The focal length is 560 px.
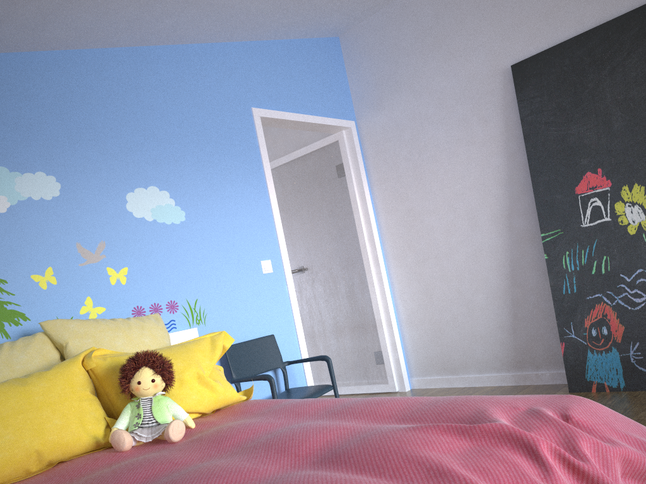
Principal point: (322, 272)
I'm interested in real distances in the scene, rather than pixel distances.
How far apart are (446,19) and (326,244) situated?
1.87 meters

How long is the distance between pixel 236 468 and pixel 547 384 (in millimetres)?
2758

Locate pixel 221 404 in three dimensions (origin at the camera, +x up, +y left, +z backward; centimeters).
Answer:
(-53, 41, -223)

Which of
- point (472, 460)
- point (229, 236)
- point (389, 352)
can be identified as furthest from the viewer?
point (389, 352)

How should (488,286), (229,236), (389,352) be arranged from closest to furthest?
(229,236) < (488,286) < (389,352)

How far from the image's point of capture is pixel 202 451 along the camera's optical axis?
5.38 feet

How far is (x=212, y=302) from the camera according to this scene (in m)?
3.16

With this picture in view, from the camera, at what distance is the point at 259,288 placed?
342cm

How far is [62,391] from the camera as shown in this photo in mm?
1889

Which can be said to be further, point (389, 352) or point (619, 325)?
point (389, 352)

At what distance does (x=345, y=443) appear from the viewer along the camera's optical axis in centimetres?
140

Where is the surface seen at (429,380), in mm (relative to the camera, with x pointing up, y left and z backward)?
(-811, -800, -4180)

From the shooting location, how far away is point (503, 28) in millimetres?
3517

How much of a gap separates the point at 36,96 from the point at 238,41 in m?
1.44

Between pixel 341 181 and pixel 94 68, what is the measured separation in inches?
80.6

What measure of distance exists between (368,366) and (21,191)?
9.17 ft

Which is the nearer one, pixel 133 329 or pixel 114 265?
pixel 133 329

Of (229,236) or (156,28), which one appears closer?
(156,28)

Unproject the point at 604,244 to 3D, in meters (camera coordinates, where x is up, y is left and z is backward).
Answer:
(0.16, -1.57, -3.11)

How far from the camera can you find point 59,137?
270 cm

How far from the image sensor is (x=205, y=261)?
3176 millimetres

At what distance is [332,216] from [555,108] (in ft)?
6.07

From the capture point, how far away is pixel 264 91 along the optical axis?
12.3 ft
